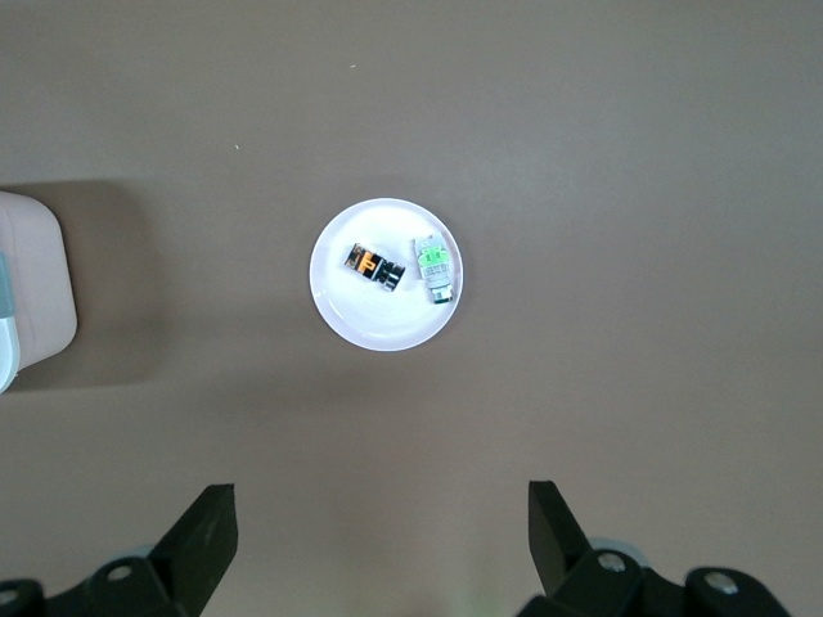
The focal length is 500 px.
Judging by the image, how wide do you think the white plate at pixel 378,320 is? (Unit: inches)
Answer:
I'd put it at 7.2 in.
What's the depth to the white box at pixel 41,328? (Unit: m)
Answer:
It's roughly 0.543 m from the lens.
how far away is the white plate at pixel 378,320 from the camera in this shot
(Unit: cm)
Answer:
62.0 cm.
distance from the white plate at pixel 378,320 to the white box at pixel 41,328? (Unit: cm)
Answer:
I get 37.4 cm.
